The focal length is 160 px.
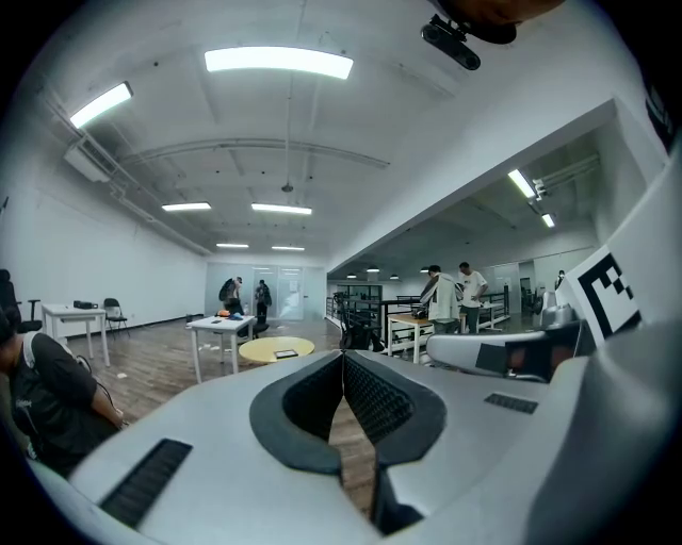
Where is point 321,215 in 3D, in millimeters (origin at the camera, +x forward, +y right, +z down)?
(5188, -732, -1884)

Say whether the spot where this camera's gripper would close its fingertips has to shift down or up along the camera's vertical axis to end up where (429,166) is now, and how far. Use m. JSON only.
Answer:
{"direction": "up", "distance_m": 1.401}

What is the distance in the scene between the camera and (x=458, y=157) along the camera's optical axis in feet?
4.234

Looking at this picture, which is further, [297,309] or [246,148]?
[297,309]

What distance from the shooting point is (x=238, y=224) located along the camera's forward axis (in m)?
5.520

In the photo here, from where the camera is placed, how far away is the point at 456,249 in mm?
6026

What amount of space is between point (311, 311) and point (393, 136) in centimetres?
623.3

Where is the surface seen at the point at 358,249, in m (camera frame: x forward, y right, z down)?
(3.935, 0.376, -0.551)

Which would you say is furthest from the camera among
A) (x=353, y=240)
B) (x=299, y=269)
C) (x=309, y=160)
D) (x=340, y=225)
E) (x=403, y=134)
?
(x=299, y=269)

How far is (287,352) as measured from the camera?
3.493 ft

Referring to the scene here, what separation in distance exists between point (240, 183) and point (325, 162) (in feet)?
7.089

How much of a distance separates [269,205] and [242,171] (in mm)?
1143

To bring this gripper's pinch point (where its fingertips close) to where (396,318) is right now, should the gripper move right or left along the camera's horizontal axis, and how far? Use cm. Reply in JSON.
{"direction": "right", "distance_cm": 93.8}

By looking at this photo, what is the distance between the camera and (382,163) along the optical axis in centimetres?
252.0

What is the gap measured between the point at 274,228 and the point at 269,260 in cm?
133.1

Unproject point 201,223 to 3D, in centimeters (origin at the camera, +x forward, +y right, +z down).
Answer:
(498.8, -551.9, -191.8)

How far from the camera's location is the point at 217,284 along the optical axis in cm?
566.8

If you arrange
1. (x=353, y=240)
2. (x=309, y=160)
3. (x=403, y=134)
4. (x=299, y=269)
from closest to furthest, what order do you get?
(x=403, y=134) < (x=309, y=160) < (x=353, y=240) < (x=299, y=269)

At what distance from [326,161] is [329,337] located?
4.167 meters

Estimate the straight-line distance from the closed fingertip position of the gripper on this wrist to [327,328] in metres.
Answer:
5.498

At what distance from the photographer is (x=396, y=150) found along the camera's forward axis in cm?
231.5

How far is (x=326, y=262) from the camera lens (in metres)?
6.876

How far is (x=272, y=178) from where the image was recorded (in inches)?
126.63

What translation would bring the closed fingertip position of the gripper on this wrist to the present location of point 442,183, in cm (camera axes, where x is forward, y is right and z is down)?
(144.1, 113.4, -107.2)

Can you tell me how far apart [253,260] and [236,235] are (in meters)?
1.334

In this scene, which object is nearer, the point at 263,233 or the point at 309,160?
the point at 309,160

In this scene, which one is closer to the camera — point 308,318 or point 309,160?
point 309,160
